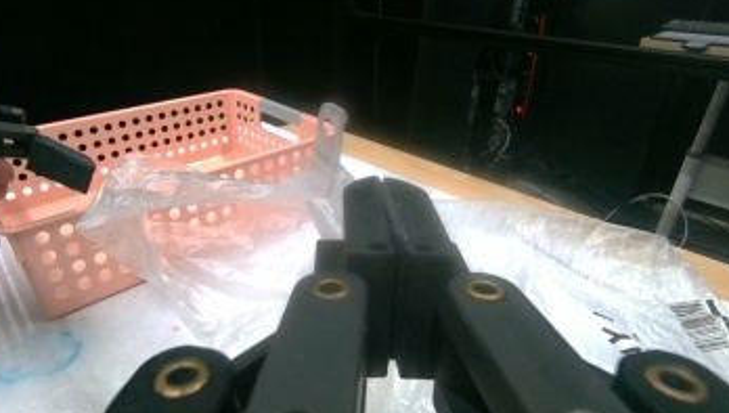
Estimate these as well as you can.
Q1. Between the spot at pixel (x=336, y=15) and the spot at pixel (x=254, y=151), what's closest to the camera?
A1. the spot at pixel (x=254, y=151)

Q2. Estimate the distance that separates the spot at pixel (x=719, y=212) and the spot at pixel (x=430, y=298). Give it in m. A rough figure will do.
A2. 1.8 metres

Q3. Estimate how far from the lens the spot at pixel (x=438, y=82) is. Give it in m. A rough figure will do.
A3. 1.6 metres

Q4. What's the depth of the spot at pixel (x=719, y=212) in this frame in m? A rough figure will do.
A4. 1.5 metres

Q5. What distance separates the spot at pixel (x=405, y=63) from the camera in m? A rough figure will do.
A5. 1.5 metres

